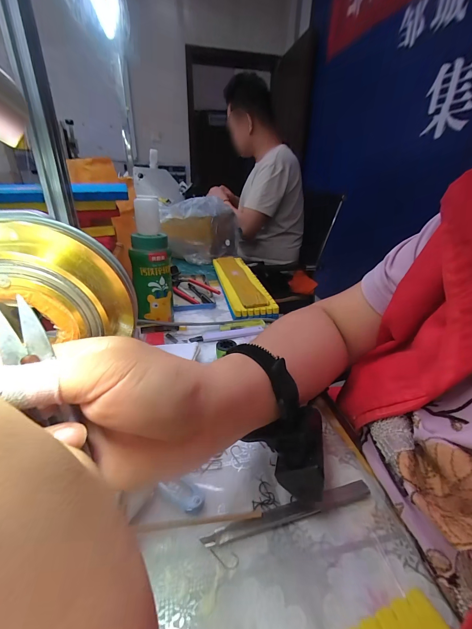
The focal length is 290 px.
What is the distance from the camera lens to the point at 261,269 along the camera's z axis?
4.036 ft

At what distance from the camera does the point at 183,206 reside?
0.746 meters

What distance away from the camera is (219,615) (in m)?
0.166

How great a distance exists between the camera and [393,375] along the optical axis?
23.2cm

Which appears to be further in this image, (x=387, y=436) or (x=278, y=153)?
(x=278, y=153)

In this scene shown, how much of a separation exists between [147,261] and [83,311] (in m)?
0.276

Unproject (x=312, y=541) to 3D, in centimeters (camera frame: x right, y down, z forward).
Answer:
(5.3, 15.9, 20.1)

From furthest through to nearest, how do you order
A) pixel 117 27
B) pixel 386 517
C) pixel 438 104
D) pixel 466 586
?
pixel 438 104
pixel 117 27
pixel 386 517
pixel 466 586

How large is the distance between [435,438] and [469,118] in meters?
1.518

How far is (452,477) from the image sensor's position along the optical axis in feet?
0.555

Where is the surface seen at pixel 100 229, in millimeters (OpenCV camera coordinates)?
(-195, -122, 415)

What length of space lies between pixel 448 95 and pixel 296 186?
0.765m

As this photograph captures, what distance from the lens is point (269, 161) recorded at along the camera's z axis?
1.016 m

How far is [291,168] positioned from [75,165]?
809mm

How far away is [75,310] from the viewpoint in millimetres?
172

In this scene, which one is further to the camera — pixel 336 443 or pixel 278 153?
pixel 278 153

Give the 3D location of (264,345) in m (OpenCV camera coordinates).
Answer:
(0.029, 0.031, 0.291)

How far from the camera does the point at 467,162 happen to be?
1.180m

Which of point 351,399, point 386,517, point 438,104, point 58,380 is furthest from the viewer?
point 438,104

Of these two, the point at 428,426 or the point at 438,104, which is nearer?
the point at 428,426

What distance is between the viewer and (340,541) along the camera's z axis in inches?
7.96

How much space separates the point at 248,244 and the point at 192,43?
1.057 m

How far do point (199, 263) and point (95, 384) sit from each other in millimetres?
707
